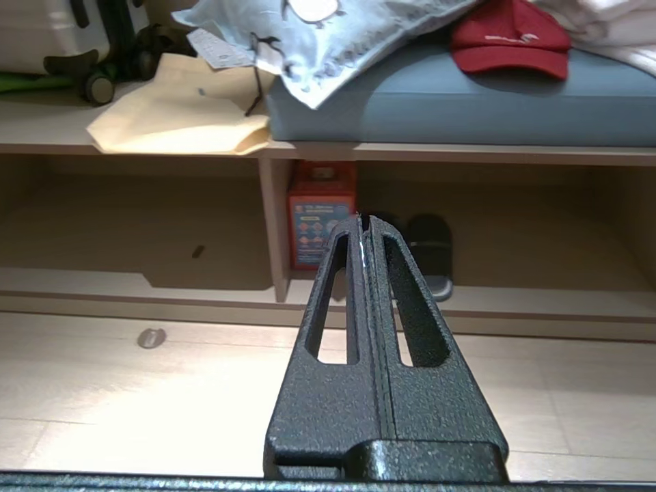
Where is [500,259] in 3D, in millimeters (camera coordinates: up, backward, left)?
(-30, -1026, -396)

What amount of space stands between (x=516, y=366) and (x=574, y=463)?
0.646 ft

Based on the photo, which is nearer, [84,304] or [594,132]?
[594,132]

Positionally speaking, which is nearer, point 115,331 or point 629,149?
point 629,149

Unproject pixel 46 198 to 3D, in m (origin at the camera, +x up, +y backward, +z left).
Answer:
(0.135, -1.247, 0.797)

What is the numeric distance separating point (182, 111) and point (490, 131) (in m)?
0.53

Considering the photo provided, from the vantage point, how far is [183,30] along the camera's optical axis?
1032 mm

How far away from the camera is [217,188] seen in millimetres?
1280

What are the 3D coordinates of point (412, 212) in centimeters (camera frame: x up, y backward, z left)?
(8.7, -116.0, -21.8)

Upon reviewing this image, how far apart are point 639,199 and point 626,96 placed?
17.33 inches

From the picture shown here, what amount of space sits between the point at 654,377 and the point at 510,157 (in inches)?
21.93

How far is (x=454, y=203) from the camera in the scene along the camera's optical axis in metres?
1.19

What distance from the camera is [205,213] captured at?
46.59 inches

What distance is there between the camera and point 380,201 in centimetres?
119.7

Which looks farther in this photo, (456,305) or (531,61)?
(456,305)

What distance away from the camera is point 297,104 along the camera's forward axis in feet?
2.24

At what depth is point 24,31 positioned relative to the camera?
76.2 centimetres

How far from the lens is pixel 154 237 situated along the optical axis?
110.8cm

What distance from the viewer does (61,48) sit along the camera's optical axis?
2.531ft

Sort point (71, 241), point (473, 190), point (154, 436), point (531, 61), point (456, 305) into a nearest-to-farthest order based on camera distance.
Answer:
point (531, 61)
point (154, 436)
point (456, 305)
point (71, 241)
point (473, 190)

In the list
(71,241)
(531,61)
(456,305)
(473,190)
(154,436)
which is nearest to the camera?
(531,61)

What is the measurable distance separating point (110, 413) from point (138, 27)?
76.3 cm

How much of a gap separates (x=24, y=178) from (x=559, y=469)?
57.35 inches
